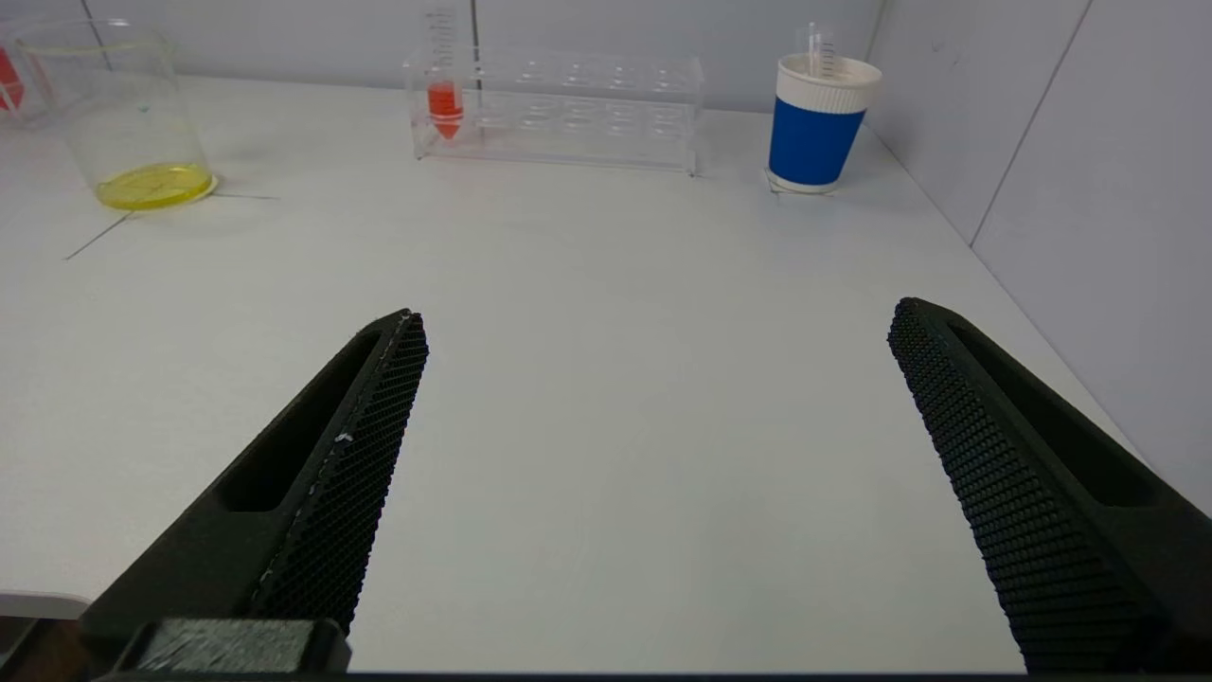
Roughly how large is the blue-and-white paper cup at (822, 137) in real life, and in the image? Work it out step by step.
Physical size ≈ 8.8 cm
Edge pixels: (817, 192), (829, 79)
Size in the image = √((829 - 817)² + (192 - 79)²) = 114 px
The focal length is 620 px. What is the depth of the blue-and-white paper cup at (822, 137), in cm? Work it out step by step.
Distance = focal length × physical size / size in the image = 620 × 8.8 / 114 = 47.9 cm
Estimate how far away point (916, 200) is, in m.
0.507
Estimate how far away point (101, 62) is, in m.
0.368
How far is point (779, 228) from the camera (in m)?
0.453
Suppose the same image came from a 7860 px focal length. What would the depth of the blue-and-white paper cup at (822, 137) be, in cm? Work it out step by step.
Distance = focal length × physical size / size in the image = 7860 × 8.8 / 114 = 606.7 cm
